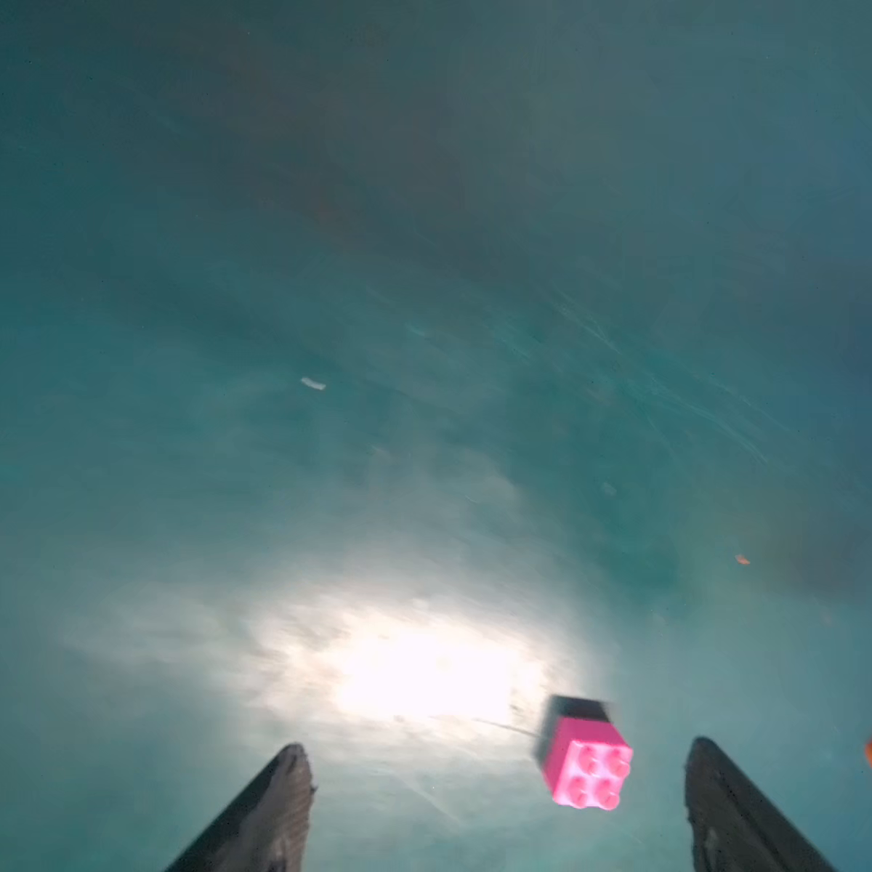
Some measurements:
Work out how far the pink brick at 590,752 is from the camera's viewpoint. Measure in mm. The camera is 232 millimetres from the pink brick at 590,752.
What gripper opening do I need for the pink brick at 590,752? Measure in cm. Somewhere near 4.0 centimetres.
